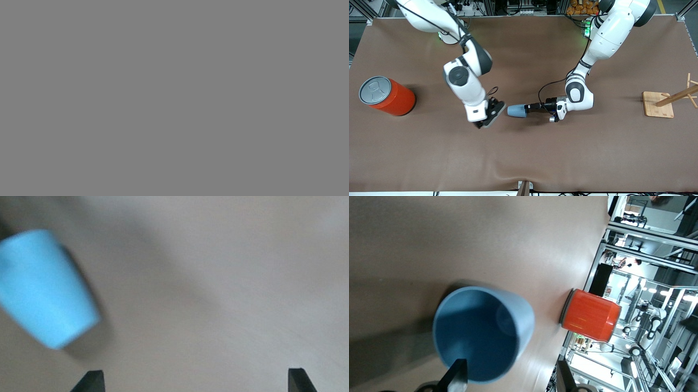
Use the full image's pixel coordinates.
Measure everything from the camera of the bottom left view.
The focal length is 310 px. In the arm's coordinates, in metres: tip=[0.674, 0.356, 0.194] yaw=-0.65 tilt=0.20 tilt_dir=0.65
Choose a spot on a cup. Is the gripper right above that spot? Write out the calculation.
Cup: at (35, 288)
Going straight down, the gripper lands at: (197, 327)
Gap right in the picture ≈ -0.152 m
Gap up in the picture ≈ 0.045 m
Picture right, in the arm's axes = (cos(yaw), sin(yaw)) = (cos(-0.65), sin(-0.65)) = (0.796, -0.605)
Picture up, in the arm's axes = (-sin(yaw), cos(yaw)) = (0.605, 0.796)
Move = gap right × picture right + gap up × picture up = -0.152 × (0.796, -0.605) + 0.045 × (0.605, 0.796) = (-0.094, 0.128) m
Goal = tip + move = (0.674, 0.356) + (-0.094, 0.128) = (0.580, 0.484) m
Length of the move = √((-0.094)² + 0.128²) = 0.159 m
Lined up (within 0.02 m)? 0.159 ≥ 0.02, so no
